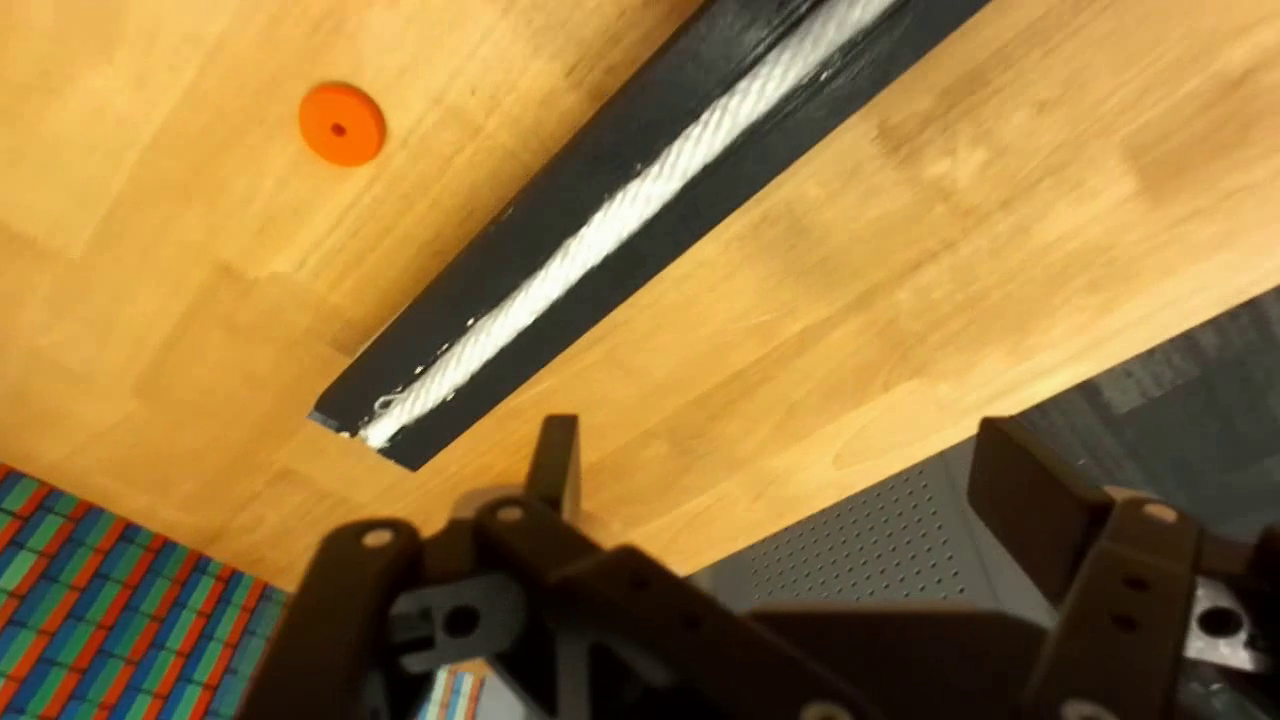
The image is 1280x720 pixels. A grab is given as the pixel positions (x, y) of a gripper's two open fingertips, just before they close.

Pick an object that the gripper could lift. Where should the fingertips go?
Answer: [[286, 75], [399, 165]]

